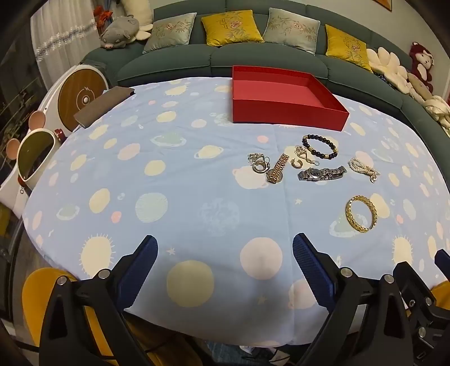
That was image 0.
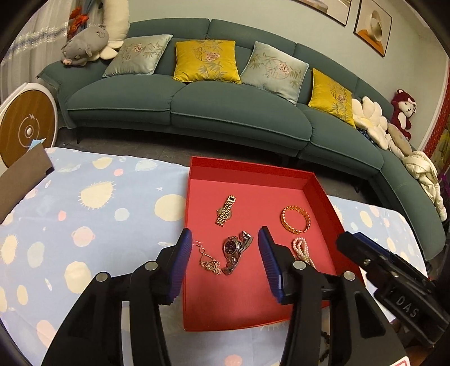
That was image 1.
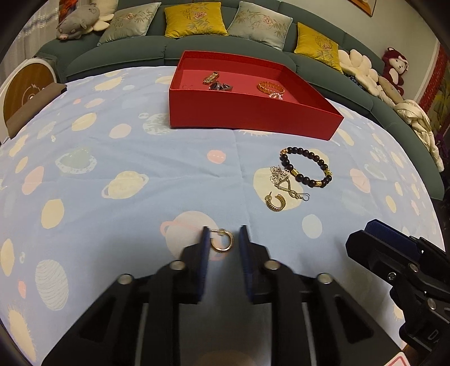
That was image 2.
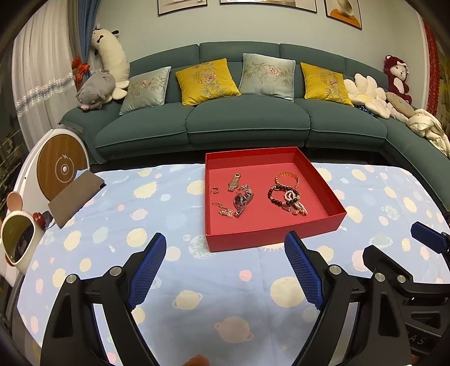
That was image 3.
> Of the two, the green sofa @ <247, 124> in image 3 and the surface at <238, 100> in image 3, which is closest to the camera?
The green sofa @ <247, 124> in image 3.
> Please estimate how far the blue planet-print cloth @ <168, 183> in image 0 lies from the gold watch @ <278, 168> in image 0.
6.1 inches.
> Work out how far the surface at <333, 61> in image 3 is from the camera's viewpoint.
41.9 inches.
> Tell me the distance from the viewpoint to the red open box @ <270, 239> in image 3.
10.3 inches.
